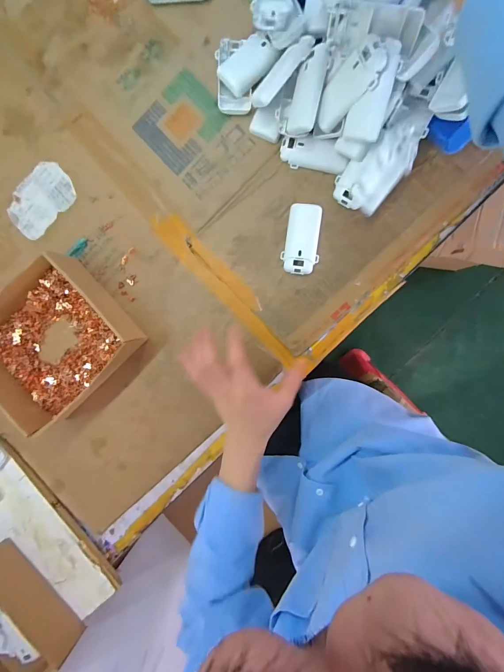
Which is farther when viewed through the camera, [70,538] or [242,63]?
[70,538]

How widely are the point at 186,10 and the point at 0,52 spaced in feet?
1.002

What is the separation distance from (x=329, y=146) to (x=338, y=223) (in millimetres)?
99

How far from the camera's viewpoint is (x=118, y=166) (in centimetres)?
47.5

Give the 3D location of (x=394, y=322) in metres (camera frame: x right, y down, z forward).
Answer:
(0.506, -0.050, 1.127)

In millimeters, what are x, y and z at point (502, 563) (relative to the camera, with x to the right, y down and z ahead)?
(155, 141, 197)

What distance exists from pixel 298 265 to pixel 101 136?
35.6cm

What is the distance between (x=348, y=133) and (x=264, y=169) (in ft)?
0.385

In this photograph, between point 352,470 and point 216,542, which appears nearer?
point 216,542

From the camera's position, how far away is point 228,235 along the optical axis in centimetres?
46.2

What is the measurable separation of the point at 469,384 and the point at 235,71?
1.062 meters

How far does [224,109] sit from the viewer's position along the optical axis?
17.19 inches

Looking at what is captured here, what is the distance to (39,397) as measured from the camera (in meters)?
0.494

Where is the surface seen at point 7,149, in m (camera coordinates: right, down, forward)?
(-0.388, -0.295, 0.502)

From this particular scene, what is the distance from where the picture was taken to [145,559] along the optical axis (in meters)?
0.787

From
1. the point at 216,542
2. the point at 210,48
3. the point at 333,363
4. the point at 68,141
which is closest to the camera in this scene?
the point at 216,542

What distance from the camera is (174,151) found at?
45.8 centimetres

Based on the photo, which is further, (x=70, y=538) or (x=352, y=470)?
(x=70, y=538)

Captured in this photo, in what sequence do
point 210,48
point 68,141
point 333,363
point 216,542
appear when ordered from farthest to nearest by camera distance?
point 333,363, point 68,141, point 210,48, point 216,542

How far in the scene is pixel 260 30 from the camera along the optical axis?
0.406 metres

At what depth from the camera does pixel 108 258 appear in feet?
1.604

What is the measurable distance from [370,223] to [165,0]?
424mm

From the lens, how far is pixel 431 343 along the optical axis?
105.9 centimetres
